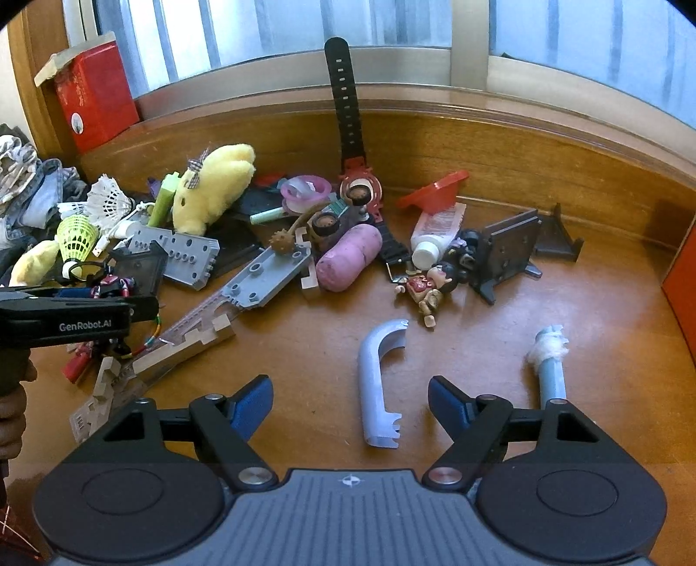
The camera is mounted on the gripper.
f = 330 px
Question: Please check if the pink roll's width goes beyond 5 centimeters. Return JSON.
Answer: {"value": false}

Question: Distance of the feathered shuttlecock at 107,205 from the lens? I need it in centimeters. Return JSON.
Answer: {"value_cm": 30}

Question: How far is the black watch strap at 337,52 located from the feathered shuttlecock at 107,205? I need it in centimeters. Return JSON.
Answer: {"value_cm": 32}

